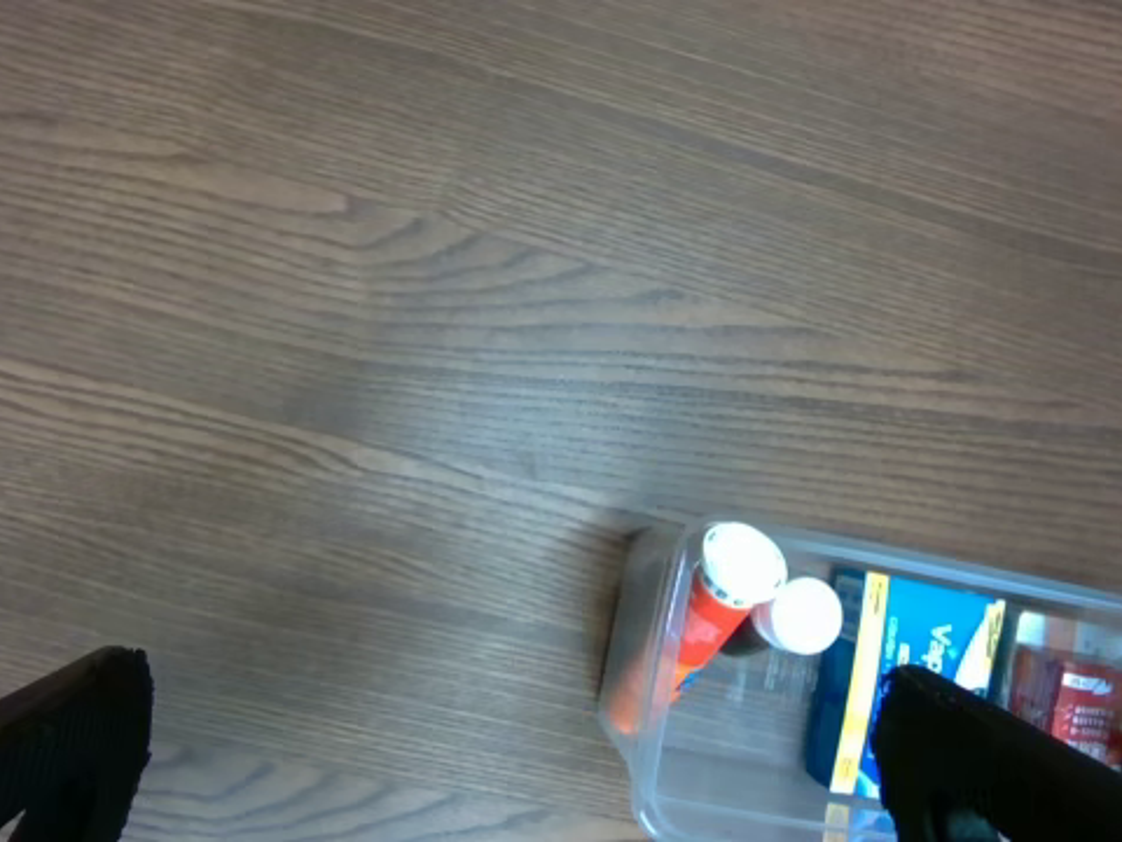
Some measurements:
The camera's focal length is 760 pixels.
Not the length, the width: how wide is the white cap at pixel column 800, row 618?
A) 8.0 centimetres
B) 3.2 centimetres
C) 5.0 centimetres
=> B
